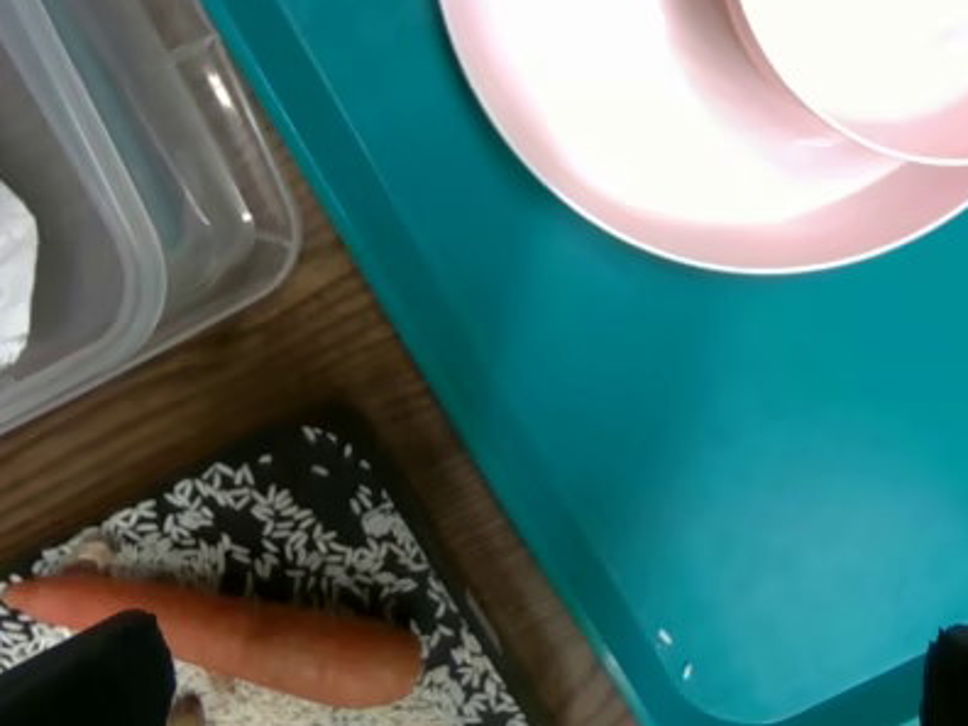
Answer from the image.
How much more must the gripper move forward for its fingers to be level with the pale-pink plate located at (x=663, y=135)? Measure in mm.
approx. 166 mm
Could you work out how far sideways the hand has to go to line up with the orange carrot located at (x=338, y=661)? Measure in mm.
left: 65 mm
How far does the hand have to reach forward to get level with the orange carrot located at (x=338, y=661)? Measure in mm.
approx. 110 mm
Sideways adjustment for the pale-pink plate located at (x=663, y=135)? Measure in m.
right: 0.033 m
